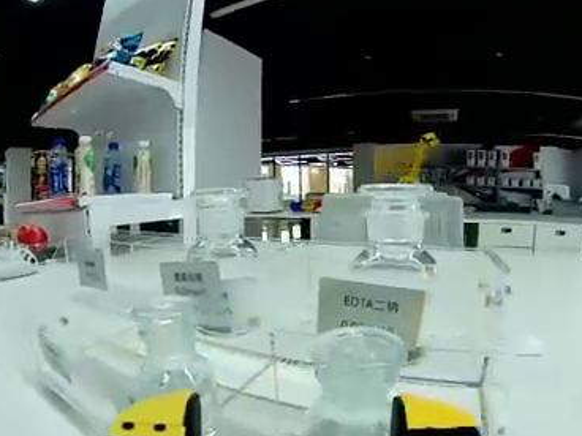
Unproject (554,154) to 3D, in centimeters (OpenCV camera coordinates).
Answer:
(433.3, -114.6, 418.7)

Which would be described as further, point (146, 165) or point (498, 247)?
point (498, 247)

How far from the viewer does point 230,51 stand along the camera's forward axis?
10.280 ft

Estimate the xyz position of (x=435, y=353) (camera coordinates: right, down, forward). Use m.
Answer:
(0.067, 0.062, 0.135)

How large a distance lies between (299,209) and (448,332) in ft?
8.87

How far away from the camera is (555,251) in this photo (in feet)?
5.36

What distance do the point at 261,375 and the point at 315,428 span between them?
0.04 m

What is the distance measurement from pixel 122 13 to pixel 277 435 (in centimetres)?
168.8

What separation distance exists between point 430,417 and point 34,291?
0.66 m

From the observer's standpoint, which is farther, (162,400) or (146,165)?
(146,165)

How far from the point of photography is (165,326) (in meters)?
0.16

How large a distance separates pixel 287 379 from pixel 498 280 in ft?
0.37

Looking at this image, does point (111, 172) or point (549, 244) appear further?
point (549, 244)

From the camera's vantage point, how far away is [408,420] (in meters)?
0.08

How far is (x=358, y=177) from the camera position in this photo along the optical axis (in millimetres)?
5427

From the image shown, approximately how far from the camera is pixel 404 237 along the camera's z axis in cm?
15.5

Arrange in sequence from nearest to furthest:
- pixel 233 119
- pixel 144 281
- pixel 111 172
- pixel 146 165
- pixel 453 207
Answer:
pixel 144 281, pixel 453 207, pixel 146 165, pixel 111 172, pixel 233 119

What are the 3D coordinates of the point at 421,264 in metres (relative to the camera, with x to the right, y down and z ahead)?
(0.063, 0.022, 0.151)

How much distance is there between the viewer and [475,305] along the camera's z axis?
0.14 m

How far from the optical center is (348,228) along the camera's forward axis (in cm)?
101.5

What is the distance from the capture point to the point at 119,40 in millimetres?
856

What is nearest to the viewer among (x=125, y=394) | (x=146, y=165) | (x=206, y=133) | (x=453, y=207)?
(x=125, y=394)

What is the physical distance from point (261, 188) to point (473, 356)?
8.361 feet
